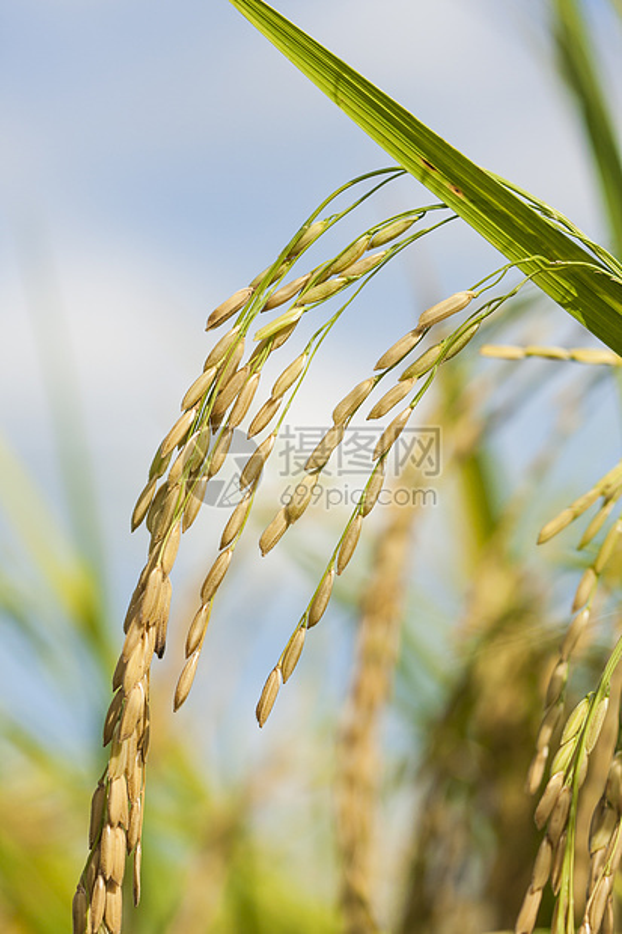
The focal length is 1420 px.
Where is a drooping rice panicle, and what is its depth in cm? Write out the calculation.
Location: (182, 506)
Edges: (74, 922), (369, 175)
Apparent size = sqrt((369 - 74)^2 + (922 - 175)^2) = 803 px
Physical size ≈ 11.3 cm
Depth = focal length * physical size / apparent size = 1420 * 11.3 / 803 = 20.0 cm
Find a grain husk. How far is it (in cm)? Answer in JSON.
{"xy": [268, 695], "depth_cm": 20.1}
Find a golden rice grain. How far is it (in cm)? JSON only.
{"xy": [139, 660], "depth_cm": 19.4}
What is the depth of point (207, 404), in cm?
20.7
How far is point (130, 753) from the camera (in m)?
0.194
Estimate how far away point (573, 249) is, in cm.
22.2
